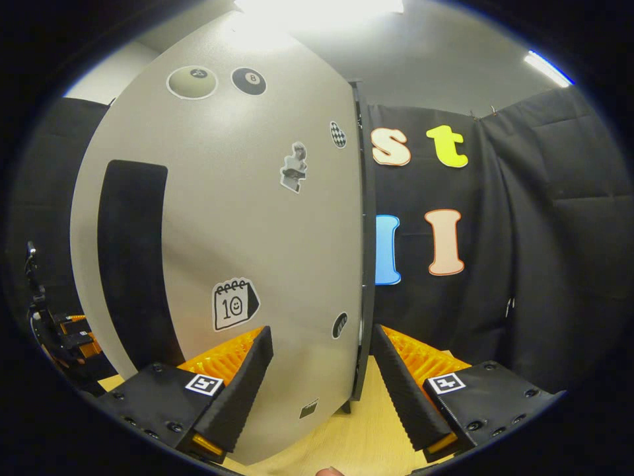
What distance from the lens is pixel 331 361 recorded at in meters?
0.26

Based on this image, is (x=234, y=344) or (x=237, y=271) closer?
(x=234, y=344)

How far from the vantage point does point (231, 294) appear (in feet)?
0.49

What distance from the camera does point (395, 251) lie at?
762 mm

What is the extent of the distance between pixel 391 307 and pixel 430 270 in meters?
0.23

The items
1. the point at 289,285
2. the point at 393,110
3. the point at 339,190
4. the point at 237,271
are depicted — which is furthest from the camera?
the point at 393,110

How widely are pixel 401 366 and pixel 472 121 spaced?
1331 millimetres

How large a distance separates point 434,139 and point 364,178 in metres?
0.80

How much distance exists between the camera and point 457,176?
2.447 feet

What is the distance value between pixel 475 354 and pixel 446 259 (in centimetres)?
54.5

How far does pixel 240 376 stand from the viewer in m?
0.07

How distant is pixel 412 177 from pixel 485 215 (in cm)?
38.1

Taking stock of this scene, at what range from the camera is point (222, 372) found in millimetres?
76

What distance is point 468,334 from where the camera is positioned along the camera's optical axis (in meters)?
0.65

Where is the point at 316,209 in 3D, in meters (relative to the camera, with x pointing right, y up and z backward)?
(-0.001, 0.036, -0.235)

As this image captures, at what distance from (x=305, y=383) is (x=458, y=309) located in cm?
78.3

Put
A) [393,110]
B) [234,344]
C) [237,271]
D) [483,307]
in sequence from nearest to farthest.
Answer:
[234,344]
[237,271]
[483,307]
[393,110]

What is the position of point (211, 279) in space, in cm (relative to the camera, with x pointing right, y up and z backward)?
(-7.7, -3.3, -13.6)

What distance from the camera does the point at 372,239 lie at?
30.7 cm

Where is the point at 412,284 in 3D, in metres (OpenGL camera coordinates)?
(0.371, -0.205, -0.740)

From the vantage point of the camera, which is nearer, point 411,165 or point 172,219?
point 172,219

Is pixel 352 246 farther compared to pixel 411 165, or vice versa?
pixel 411 165

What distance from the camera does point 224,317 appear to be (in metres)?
0.14
